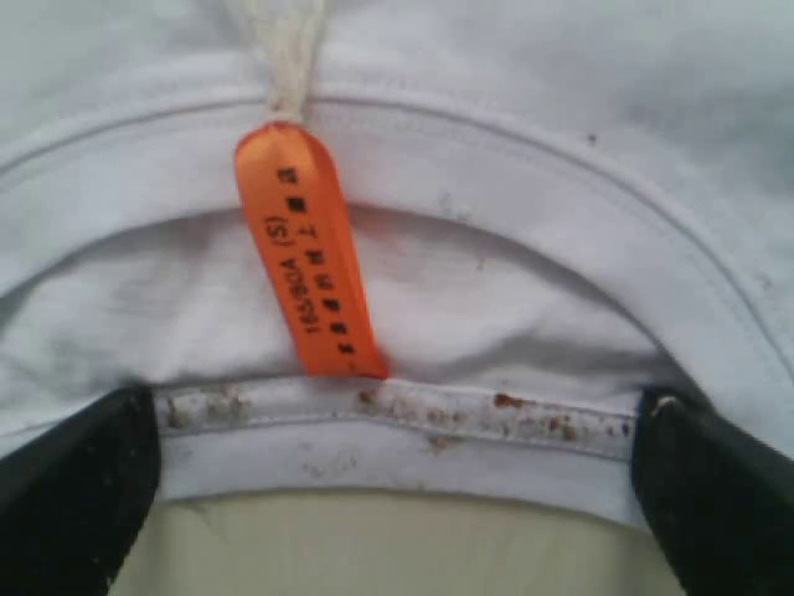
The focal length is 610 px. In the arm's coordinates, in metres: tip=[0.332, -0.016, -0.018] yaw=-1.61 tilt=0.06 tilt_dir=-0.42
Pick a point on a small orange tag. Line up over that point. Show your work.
Small orange tag: at (290, 193)
Where the gripper would land: (402, 433)
Gap right in the image ≈ -0.017 m
Gap up in the image ≈ 0.051 m
Image right, in the arm's axes = (cos(yaw), sin(yaw)) = (cos(-1.61), sin(-1.61)) = (-0.039, -0.999)
Image up, in the arm's axes = (-sin(yaw), cos(yaw)) = (0.999, -0.039)
Move = gap right * image right + gap up * image up = -0.017 * (-0.039, -0.999) + 0.051 * (0.999, -0.039) = (0.052, 0.015) m
New position = tip + move = (0.332, -0.016) + (0.052, 0.015) = (0.384, -0.001) m
Distance to move = sqrt(0.052^2 + 0.015^2) = 0.054 m
Lined up before moving (within 0.02 m)? 0.054 >= 0.02, so no
